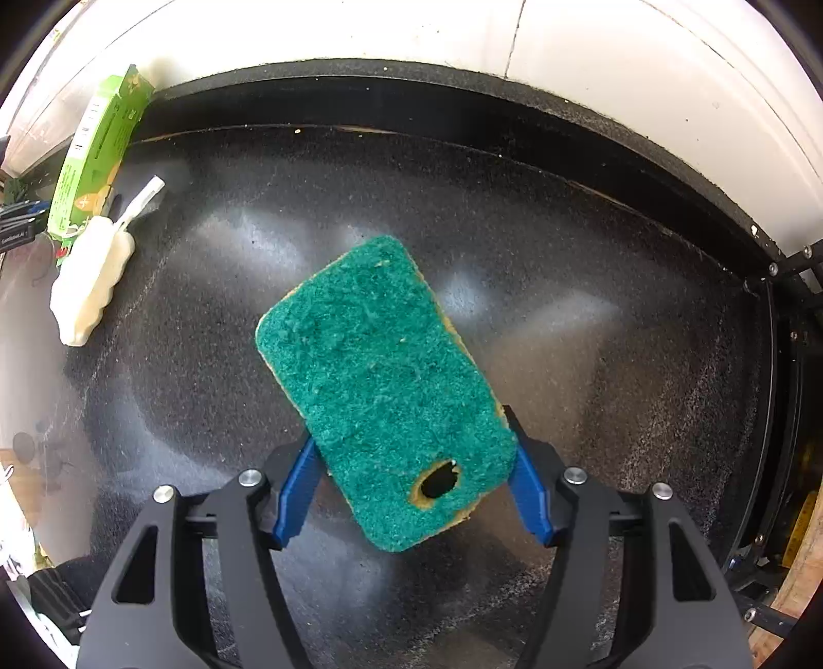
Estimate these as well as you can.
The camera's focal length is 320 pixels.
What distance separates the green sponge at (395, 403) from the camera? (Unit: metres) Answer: 0.098
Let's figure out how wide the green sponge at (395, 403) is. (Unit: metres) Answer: 0.058
